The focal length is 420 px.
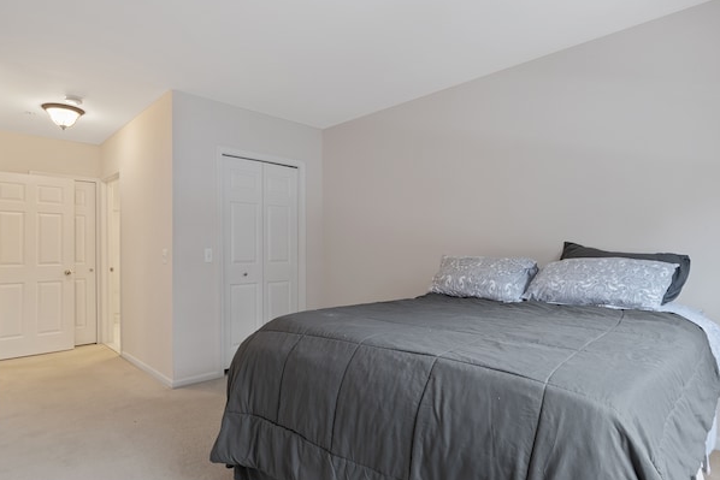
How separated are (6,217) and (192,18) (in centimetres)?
334

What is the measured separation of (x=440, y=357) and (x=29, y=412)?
2.98 metres

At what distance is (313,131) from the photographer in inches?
176

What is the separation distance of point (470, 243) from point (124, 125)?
3.54m

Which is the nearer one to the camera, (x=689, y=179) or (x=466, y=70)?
(x=689, y=179)

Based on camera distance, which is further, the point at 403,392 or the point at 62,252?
the point at 62,252

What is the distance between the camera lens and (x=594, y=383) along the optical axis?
104 centimetres

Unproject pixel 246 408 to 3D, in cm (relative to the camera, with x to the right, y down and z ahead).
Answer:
(-48, 71, 176)

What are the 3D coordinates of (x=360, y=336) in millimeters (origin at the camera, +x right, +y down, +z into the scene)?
(2, 351, 1531)

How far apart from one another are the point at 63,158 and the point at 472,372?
17.1 feet

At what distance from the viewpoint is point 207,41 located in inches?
103

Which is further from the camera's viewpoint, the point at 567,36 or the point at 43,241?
the point at 43,241

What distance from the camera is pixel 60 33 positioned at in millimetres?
2468

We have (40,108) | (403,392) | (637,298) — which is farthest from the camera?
(40,108)

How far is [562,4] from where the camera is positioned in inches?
90.2

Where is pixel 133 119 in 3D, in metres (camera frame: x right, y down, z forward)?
(-2.17, -1.15, 4.00)

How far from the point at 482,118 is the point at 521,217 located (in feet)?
2.70

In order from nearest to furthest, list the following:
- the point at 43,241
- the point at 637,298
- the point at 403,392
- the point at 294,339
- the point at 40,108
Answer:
the point at 403,392 → the point at 294,339 → the point at 637,298 → the point at 40,108 → the point at 43,241

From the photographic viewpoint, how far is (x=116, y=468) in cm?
207

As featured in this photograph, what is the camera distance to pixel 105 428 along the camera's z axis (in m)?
2.53

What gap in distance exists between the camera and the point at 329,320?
1783 mm

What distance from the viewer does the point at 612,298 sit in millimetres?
2103

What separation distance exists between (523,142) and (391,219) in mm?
1309
